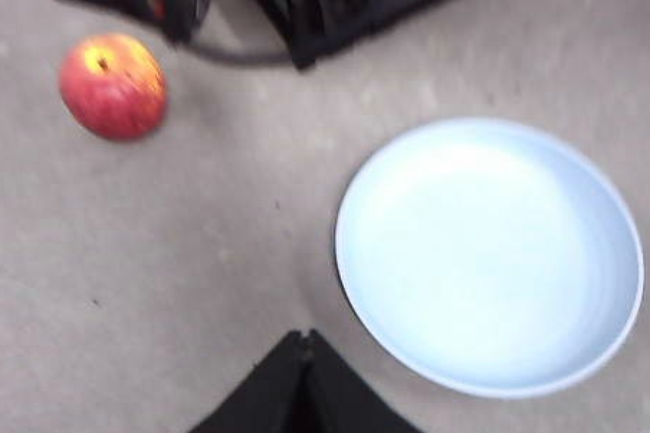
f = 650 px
Q: Quick check: how far is the blue plate near x=491, y=255 from the apple near x=111, y=78?
[A] 0.617 metres
[B] 1.286 metres
[C] 0.142 metres
[D] 0.296 metres
A: [D] 0.296 metres
Q: Would you mind estimating how wide the blue plate near x=491, y=255 is?
[A] 0.309 metres
[B] 0.199 metres
[C] 0.479 metres
A: [B] 0.199 metres
Q: Report the depth value at the apple near x=111, y=78.
[A] 0.251 metres
[B] 0.470 metres
A: [B] 0.470 metres
Q: how wide would u say the apple near x=111, y=78 is
[A] 0.142 metres
[B] 0.280 metres
[C] 0.073 metres
A: [C] 0.073 metres
